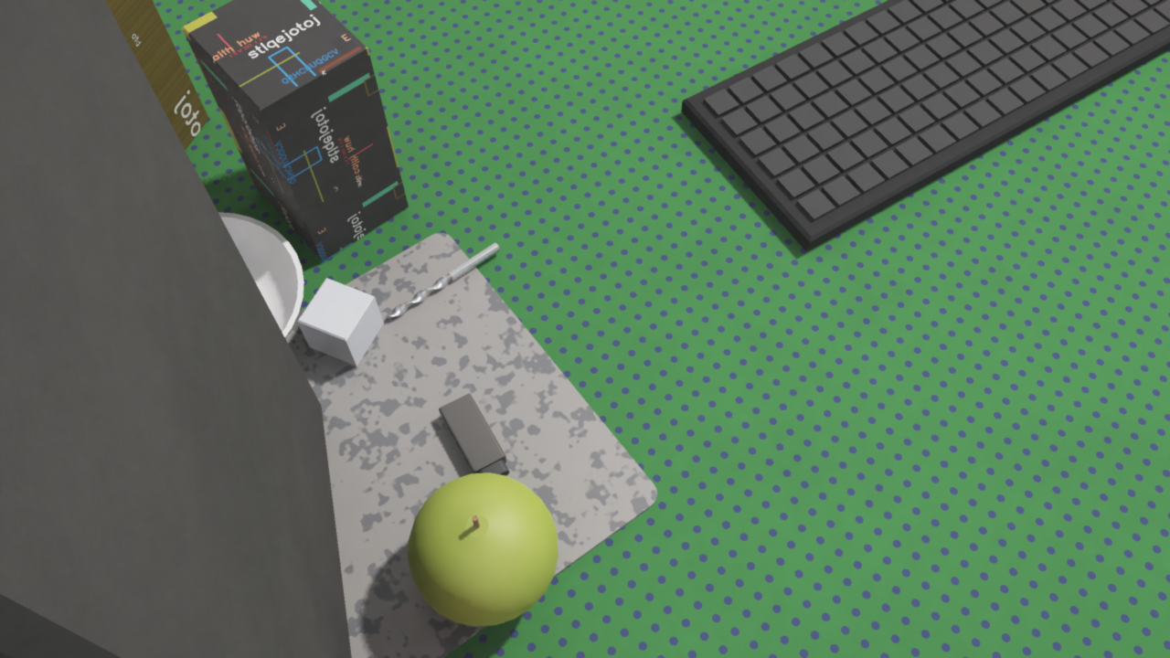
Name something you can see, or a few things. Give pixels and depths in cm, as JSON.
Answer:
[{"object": "block", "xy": [341, 322], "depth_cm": 53.2}]

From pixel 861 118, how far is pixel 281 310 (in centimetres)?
37.1

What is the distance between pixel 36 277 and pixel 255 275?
375mm

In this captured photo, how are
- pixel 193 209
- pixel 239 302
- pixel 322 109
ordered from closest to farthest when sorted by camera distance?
pixel 193 209, pixel 239 302, pixel 322 109

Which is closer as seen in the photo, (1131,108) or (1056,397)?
(1056,397)

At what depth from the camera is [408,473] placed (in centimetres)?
52.1

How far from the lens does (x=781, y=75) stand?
0.641 metres

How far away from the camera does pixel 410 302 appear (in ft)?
1.860

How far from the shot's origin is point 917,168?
1.990 feet

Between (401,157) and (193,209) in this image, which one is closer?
(193,209)

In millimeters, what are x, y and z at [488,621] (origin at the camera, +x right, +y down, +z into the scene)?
(-43, 132, 448)

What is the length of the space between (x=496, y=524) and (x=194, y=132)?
356mm

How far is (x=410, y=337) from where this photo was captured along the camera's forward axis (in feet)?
1.842

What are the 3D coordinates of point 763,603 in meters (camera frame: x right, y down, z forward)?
(0.088, 0.135, 0.489)

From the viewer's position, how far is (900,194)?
0.603 m

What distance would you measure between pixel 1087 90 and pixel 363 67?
46.0cm

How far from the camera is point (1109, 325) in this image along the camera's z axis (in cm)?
56.7

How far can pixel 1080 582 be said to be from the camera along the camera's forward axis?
0.494 m
